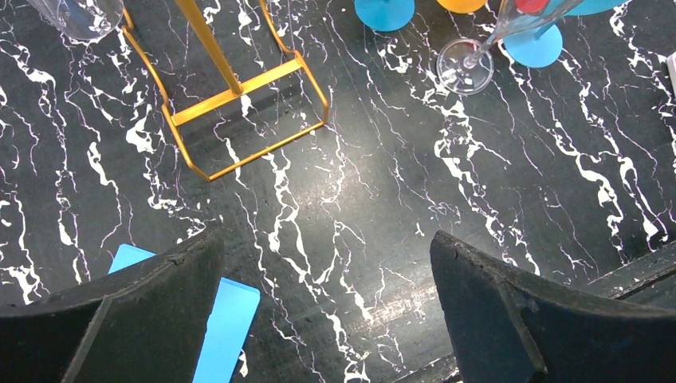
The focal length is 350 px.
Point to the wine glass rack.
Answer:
(240, 104)

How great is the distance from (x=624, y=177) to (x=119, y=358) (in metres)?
0.51

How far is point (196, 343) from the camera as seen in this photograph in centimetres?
11.9

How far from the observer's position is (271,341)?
359mm

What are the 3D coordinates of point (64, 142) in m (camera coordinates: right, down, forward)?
(-0.301, -0.059, 0.384)

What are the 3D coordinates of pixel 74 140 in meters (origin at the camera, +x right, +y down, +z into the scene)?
(-0.290, -0.062, 0.384)

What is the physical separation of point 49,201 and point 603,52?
0.68 meters

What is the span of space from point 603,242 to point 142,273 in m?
0.47

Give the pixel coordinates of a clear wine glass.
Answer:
(465, 67)

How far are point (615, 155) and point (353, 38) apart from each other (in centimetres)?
34.3

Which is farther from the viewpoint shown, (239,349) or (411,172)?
(411,172)

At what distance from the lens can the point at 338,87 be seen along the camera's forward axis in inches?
15.99

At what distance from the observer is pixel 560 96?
1.360ft

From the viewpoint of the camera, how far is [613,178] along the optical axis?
40.0 cm

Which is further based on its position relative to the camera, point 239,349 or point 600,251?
point 600,251

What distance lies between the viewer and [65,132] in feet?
1.26

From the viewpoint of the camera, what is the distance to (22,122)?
38.5 centimetres

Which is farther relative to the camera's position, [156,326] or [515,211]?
[515,211]

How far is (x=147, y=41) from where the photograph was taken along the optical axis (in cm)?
40.7
